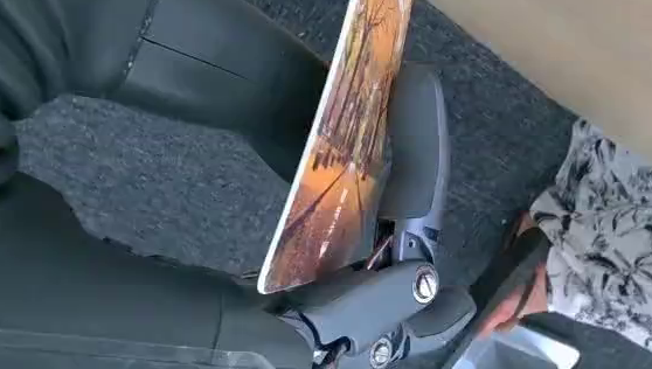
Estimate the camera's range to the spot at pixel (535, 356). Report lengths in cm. 106.1 cm.
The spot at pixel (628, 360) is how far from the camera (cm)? 112.9 cm.
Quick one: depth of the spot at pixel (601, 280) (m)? 0.742 m.
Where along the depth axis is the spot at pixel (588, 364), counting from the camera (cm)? 112.0 cm.
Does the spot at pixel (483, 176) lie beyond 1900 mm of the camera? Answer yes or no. No.
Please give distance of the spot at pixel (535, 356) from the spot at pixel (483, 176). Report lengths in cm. 44.2 cm.
